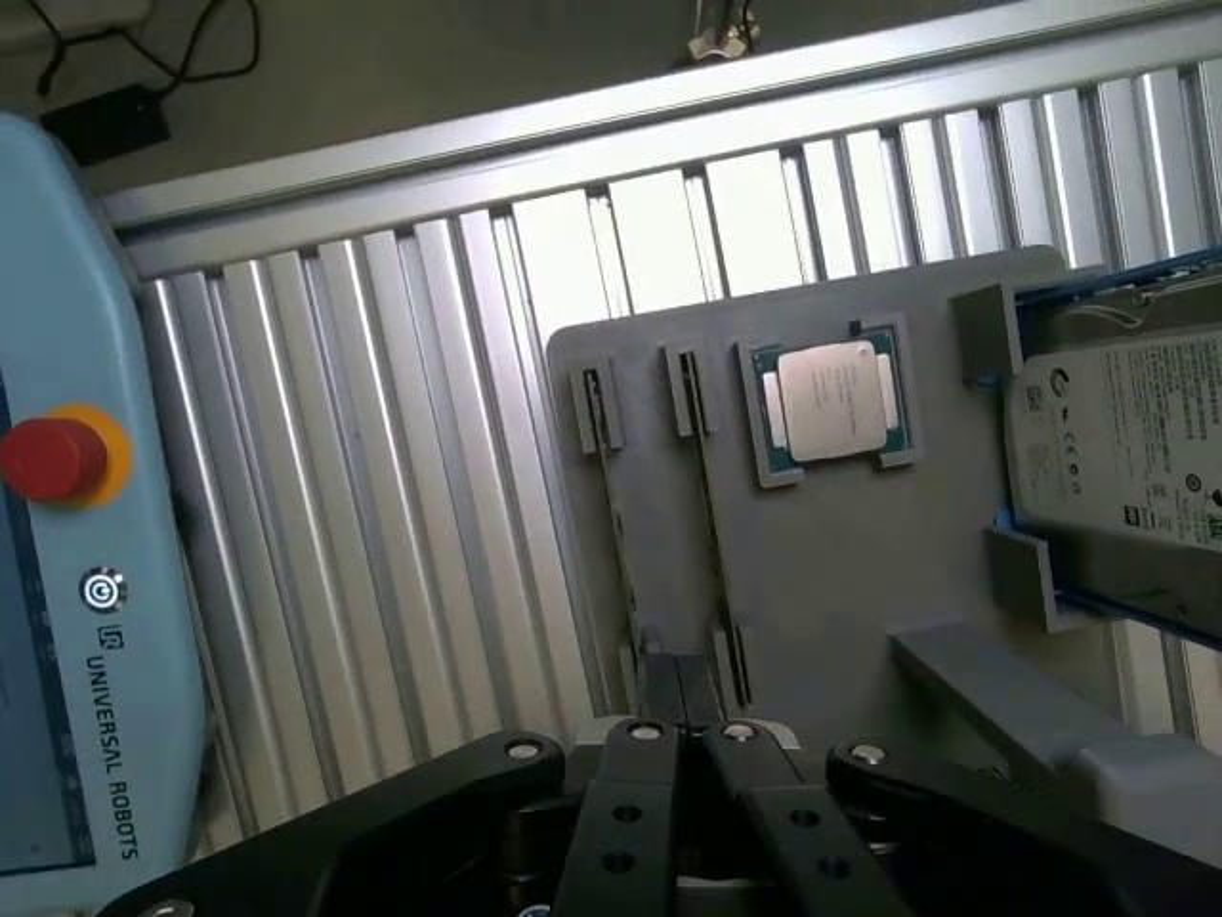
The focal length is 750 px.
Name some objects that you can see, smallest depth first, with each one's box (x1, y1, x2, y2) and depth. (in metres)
1. computer processor chip: [777, 340, 888, 462], 0.284 m
2. gray plastic tray: [548, 248, 1119, 747], 0.302 m
3. black power adapter: [40, 84, 170, 166], 1.129 m

